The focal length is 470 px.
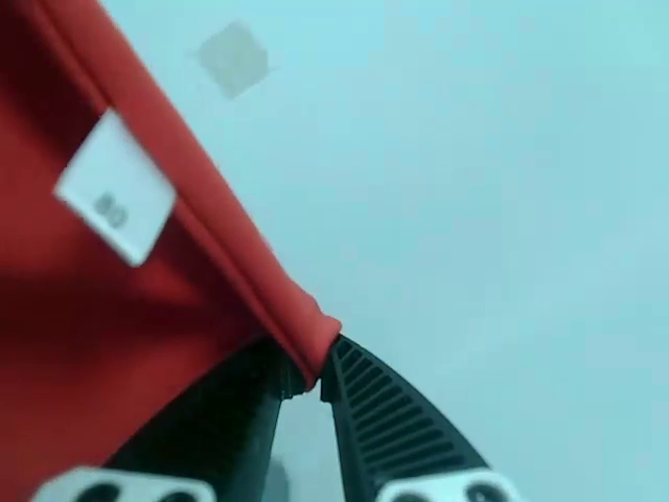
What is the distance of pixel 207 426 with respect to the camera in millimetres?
89

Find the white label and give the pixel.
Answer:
(116, 200)

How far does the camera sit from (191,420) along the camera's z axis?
9.0cm

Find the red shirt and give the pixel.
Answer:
(116,303)
